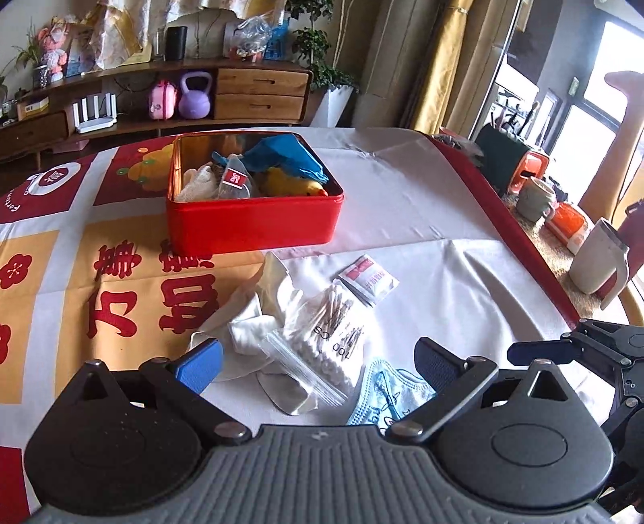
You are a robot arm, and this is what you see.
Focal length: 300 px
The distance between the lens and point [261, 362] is 208 mm.
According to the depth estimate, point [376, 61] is 1477 mm from the camera.
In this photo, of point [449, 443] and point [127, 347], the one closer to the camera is point [449, 443].
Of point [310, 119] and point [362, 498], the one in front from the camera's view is point [362, 498].
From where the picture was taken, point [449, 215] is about 461 mm away.
